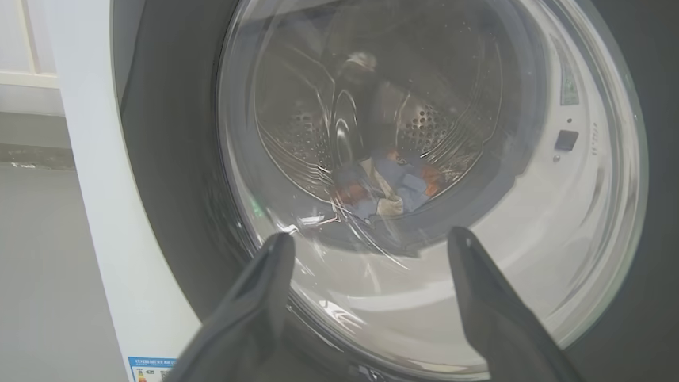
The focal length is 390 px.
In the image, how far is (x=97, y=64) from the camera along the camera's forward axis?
33.6 cm

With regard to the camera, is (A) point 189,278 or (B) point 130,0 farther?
(A) point 189,278

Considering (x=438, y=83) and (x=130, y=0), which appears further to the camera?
(x=438, y=83)

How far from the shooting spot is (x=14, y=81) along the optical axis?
1066mm

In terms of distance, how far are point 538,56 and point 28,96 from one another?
1.35 metres

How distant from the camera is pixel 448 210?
440mm

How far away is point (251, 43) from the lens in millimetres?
335

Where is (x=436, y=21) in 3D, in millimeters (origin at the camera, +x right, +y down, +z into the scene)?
(94, -164, 354)

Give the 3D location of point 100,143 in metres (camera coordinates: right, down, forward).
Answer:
(-0.220, -0.044, 0.373)

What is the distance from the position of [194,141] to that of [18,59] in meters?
1.02

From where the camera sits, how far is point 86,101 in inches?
13.89

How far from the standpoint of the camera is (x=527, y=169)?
0.42 meters

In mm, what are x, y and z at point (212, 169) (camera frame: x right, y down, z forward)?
(-117, -20, 372)

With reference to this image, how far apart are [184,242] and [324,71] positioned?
8.46 inches

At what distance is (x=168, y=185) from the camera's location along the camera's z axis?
364mm

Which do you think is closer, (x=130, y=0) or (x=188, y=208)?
(x=130, y=0)

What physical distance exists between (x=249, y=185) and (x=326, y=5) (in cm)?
18.8

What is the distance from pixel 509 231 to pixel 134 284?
0.44m

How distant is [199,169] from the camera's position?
36.7 centimetres

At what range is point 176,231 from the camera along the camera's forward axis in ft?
1.25

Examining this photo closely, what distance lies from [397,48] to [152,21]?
216 millimetres
